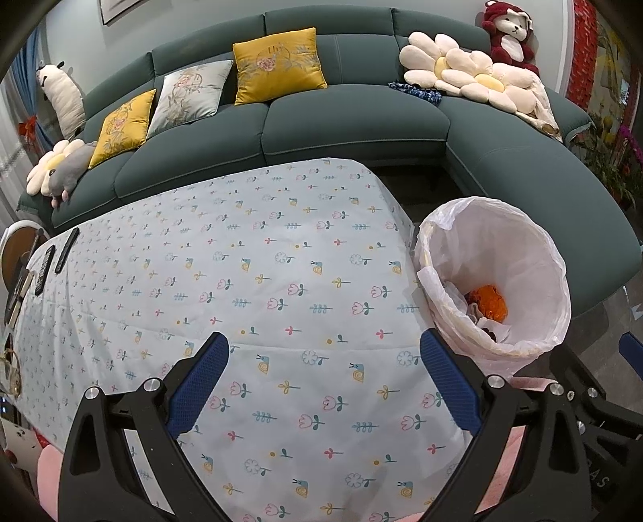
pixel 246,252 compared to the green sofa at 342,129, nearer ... pixel 246,252
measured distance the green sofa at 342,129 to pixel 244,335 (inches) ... 29.3
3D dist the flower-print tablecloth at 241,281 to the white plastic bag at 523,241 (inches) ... 17.6
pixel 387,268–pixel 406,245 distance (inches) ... 2.0
